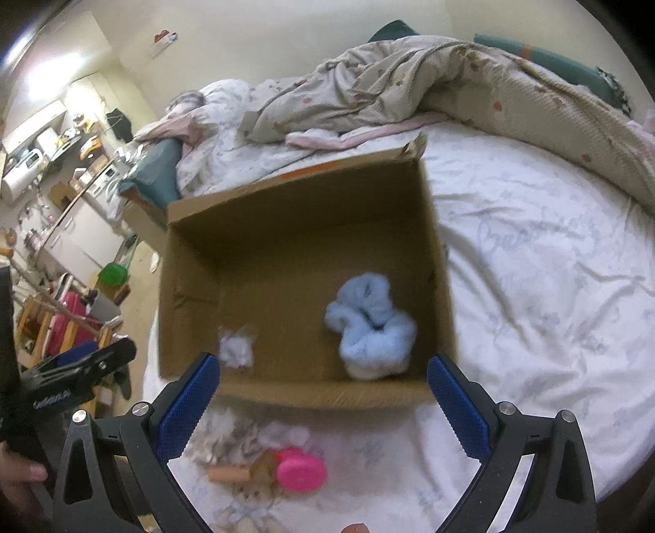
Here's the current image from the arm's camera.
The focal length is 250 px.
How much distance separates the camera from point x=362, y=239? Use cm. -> 28.7 cm
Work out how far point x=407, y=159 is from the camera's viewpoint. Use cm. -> 17.8 cm
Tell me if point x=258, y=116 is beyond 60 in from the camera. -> no
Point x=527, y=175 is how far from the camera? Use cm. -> 31.0 cm
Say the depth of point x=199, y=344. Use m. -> 0.288 m
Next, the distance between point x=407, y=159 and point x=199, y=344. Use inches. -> 12.2 in
